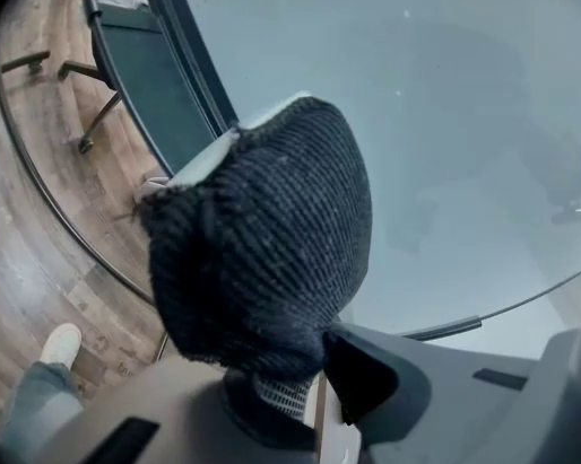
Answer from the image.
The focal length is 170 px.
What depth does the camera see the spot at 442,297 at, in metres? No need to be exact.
0.16

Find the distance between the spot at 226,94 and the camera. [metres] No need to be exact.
0.07

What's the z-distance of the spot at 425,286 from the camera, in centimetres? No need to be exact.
15

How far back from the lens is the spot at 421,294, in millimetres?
162

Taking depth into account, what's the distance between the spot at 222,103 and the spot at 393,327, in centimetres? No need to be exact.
37

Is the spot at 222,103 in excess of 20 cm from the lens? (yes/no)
No.

